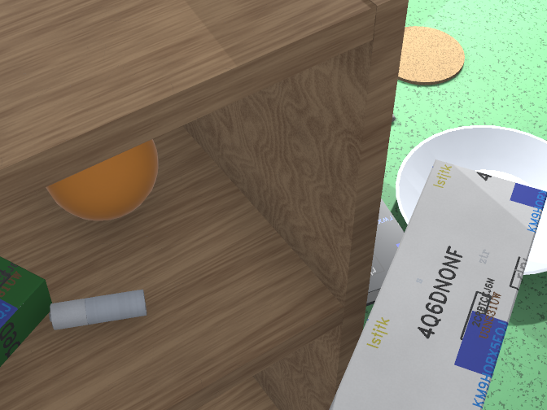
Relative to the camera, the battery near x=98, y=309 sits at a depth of 498mm.
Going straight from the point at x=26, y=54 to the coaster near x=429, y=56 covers 701mm.
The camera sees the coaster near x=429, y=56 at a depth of 991mm.
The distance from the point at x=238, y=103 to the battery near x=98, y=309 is 135mm.
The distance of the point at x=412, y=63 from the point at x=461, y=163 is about 152mm.
